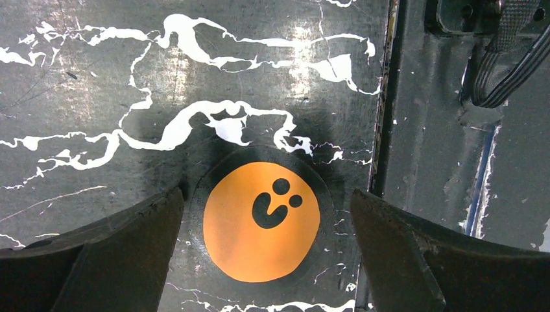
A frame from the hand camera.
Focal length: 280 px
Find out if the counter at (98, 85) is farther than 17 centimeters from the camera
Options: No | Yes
No
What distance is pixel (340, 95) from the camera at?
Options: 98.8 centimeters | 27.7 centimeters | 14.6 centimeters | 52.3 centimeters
14.6 centimeters
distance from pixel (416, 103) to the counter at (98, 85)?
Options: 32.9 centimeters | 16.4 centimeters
16.4 centimeters
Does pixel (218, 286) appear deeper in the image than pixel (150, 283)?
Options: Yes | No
Yes
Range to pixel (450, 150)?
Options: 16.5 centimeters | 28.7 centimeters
16.5 centimeters
